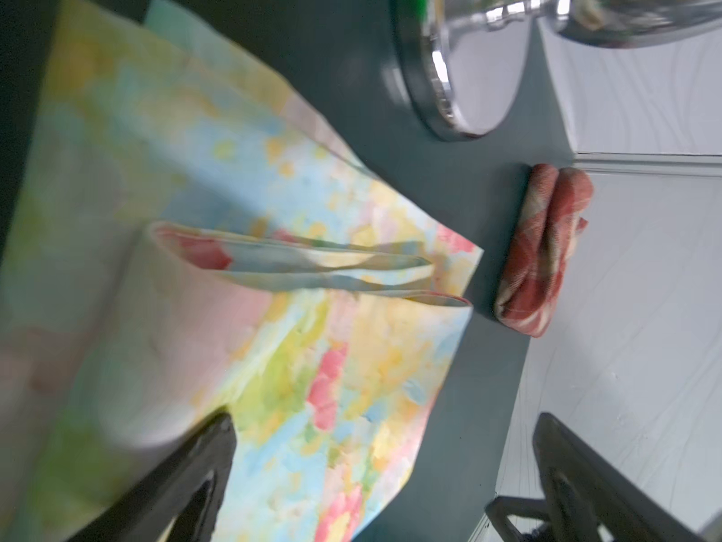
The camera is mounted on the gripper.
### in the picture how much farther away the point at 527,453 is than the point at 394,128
It's 46.0 centimeters deeper.

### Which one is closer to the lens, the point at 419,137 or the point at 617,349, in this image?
The point at 419,137 is the nearer one.

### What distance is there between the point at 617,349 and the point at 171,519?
It's about 71.7 centimeters.

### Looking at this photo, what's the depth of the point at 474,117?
The point at 474,117 sits about 19.0 centimeters away.

